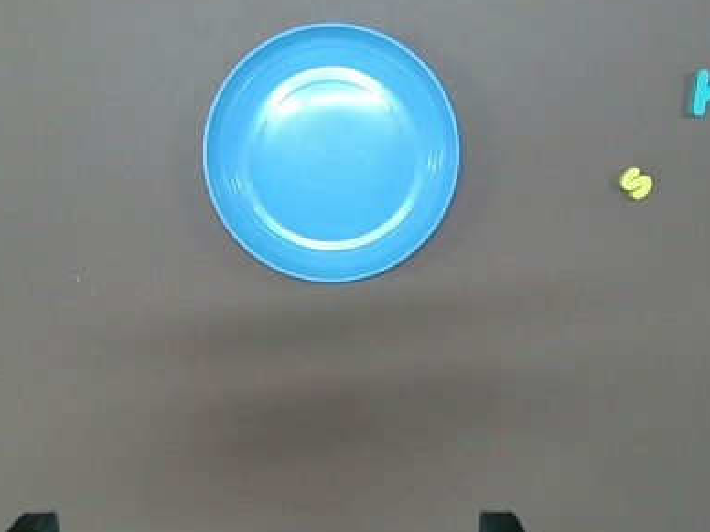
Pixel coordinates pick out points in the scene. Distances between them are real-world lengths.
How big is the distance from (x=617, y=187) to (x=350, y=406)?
0.927 ft

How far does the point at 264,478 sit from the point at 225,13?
38.8 cm

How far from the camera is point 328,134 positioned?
55.9 cm

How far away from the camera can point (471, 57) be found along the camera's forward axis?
22.04 inches

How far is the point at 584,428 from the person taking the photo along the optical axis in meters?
0.610

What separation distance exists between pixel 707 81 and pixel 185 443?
517 millimetres

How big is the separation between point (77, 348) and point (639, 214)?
1.567 feet

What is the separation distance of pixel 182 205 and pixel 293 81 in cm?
13.5

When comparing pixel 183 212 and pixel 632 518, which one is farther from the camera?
pixel 632 518

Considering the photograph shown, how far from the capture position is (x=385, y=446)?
0.610 meters

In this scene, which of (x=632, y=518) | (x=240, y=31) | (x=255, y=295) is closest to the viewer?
(x=240, y=31)

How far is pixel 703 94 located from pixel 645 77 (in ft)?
0.154

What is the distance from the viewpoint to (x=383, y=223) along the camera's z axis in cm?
57.1

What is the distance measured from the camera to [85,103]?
0.557 metres

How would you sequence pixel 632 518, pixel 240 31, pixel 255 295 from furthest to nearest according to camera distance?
1. pixel 632 518
2. pixel 255 295
3. pixel 240 31

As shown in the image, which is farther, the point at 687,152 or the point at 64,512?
the point at 64,512

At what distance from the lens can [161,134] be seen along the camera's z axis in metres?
0.562

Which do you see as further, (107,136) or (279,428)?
(279,428)

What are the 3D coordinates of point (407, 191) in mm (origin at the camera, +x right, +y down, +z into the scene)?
(41, -60, 567)

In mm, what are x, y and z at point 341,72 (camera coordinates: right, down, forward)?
(-11, -151, 550)

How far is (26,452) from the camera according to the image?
604 mm

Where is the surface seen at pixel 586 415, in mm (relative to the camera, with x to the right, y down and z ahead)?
(194, 126, 609)

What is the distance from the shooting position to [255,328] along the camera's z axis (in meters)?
0.591
